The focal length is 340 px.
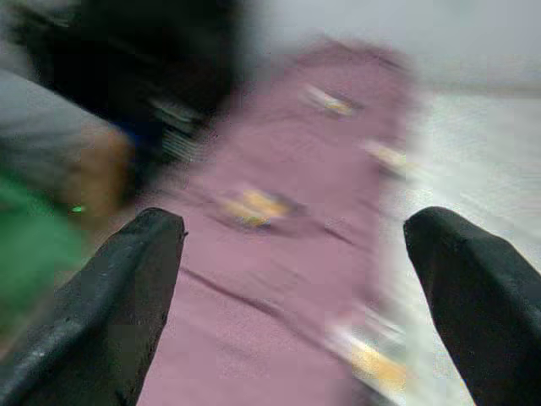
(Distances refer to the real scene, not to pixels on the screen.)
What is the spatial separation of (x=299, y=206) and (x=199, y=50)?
0.551 metres

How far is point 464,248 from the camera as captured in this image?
0.075 metres

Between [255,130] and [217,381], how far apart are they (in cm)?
66.6

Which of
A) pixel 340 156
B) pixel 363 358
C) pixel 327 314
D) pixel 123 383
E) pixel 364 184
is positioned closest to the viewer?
pixel 123 383

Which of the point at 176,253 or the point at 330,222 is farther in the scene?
the point at 330,222

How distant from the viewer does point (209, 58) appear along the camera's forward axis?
93.8cm

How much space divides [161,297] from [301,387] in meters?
0.364

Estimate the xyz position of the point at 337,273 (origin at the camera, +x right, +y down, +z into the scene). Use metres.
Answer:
(0.101, 0.114, 0.528)

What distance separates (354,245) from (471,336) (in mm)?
513

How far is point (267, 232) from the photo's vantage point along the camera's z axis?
24.12 inches

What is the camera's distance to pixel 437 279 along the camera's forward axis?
87mm

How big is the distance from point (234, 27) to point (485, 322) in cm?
98.2

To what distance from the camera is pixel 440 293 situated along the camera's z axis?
8.5 centimetres

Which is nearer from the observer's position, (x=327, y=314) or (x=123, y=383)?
(x=123, y=383)

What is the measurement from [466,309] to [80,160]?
97.1cm

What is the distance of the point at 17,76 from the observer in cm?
82.2

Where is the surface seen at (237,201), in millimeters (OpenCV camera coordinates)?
(-67, 6, 697)

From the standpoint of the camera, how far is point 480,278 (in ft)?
0.225

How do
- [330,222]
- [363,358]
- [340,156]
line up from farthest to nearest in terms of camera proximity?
[340,156] > [330,222] > [363,358]

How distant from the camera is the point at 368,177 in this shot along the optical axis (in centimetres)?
75.5

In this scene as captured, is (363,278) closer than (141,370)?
No

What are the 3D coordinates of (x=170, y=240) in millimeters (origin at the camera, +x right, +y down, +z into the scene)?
(-26, 11, 90)

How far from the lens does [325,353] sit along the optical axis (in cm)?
42.3
